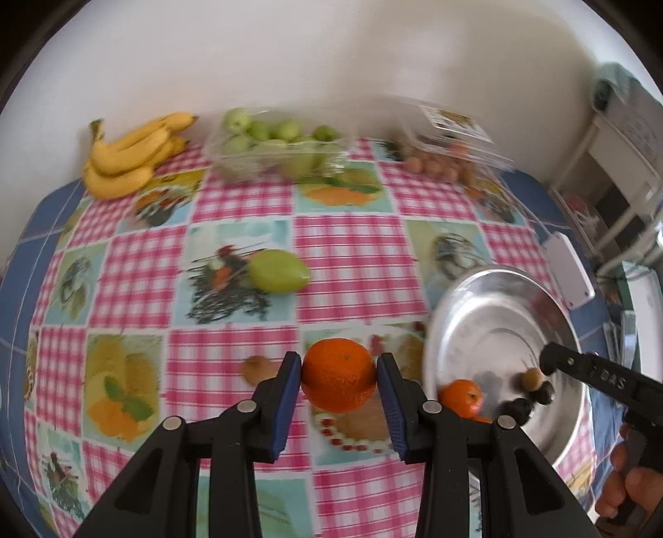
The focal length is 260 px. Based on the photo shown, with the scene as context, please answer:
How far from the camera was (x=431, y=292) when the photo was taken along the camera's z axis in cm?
25.0

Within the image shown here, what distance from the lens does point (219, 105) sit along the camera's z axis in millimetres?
294

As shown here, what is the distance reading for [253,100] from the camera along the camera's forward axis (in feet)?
0.99

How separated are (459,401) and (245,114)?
0.41 m

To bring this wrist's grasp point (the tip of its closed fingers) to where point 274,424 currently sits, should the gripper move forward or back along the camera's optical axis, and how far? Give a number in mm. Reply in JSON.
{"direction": "back", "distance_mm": 61}

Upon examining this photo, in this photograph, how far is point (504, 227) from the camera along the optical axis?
31.4 cm

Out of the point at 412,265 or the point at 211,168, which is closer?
the point at 412,265

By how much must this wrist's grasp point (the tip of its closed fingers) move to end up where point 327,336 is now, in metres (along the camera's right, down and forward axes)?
(-0.007, 0.004, 0.087)

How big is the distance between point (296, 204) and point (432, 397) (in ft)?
0.80

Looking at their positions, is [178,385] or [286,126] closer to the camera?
[178,385]

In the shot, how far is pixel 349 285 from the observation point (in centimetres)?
24.3

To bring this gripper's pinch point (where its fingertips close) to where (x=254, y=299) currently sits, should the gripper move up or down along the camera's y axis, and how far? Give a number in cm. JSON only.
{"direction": "up", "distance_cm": 2.7}

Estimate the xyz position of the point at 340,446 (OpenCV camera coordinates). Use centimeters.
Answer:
(0.4, 12.3, 17.5)

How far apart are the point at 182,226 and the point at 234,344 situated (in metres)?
0.16

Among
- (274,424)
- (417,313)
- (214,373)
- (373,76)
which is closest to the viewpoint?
(274,424)

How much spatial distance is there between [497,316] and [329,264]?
0.19 meters

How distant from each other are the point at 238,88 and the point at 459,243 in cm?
39.6

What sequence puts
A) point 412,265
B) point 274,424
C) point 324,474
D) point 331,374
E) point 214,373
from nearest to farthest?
point 274,424 < point 331,374 < point 324,474 < point 214,373 < point 412,265

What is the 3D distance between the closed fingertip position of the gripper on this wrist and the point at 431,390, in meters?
0.09

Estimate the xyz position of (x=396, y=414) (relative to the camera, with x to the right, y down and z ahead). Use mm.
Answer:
(20, 41, 76)

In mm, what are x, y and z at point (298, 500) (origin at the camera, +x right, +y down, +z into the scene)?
(-29, 165, 149)

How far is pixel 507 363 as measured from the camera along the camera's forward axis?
22.1 centimetres

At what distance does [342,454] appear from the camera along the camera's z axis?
0.17 meters

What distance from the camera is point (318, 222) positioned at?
0.27 metres

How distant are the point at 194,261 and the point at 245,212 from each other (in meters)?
0.08

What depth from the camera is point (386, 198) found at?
302 mm

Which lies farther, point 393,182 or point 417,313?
point 393,182
